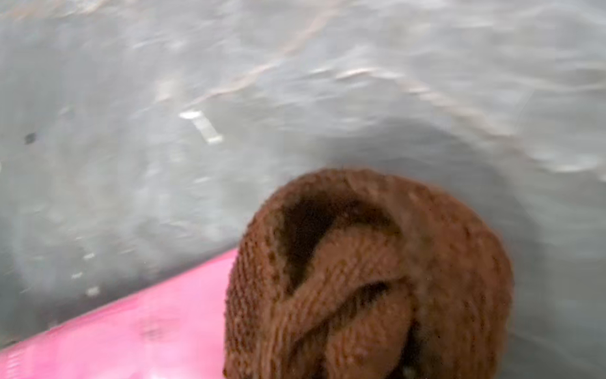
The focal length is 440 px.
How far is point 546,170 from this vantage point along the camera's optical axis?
0.089m

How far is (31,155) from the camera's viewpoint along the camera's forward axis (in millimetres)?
166

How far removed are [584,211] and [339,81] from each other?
57mm

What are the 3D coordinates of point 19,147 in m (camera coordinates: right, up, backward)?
(-0.117, 0.016, -0.171)

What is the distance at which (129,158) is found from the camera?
14.2 centimetres

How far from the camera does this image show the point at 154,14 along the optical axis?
136 mm

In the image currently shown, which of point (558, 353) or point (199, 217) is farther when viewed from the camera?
point (199, 217)

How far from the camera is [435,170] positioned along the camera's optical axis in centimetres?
9.9

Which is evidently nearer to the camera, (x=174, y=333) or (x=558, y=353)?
(x=558, y=353)

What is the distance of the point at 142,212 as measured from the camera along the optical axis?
0.455 feet

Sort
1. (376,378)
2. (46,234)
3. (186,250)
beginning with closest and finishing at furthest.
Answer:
(376,378), (186,250), (46,234)

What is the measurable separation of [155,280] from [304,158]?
0.203 ft

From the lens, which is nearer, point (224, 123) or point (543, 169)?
point (543, 169)

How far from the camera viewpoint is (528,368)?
9.2 cm

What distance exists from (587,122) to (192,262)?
10.2cm

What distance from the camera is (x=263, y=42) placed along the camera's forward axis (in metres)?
0.118

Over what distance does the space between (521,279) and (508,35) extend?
0.046 m

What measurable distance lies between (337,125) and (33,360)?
0.357 ft

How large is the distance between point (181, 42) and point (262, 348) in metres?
0.089

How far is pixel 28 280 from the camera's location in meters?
0.167

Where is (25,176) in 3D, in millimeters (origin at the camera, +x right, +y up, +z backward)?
(-112, 5, -168)

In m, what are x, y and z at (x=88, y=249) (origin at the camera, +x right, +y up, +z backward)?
(-0.076, -0.019, -0.151)

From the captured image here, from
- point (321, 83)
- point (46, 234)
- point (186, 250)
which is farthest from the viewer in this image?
point (46, 234)
